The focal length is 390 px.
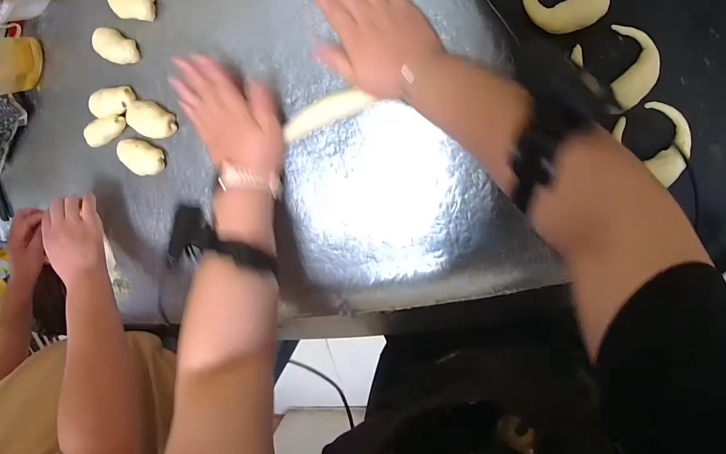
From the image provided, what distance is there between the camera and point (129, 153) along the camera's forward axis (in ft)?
1.389

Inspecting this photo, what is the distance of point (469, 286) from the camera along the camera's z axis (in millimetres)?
409

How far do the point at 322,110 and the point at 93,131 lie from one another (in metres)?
0.333

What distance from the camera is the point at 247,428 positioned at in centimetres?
27.3

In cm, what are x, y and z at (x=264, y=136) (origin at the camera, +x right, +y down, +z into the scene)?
(-9.8, -9.2, 36.8)

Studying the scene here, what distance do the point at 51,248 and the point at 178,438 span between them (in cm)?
32.7

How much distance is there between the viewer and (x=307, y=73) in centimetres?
37.4

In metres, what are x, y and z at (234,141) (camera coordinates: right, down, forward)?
(-0.130, -0.089, 0.372)

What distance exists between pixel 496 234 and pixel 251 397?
289 mm

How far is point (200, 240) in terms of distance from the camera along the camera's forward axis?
1.097 feet

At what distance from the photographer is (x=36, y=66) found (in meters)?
0.424

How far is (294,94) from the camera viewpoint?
38.3 cm

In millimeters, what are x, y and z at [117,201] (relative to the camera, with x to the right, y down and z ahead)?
(-357, -38, 479)

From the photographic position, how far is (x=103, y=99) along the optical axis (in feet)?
1.323

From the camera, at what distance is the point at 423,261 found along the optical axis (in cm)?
42.3
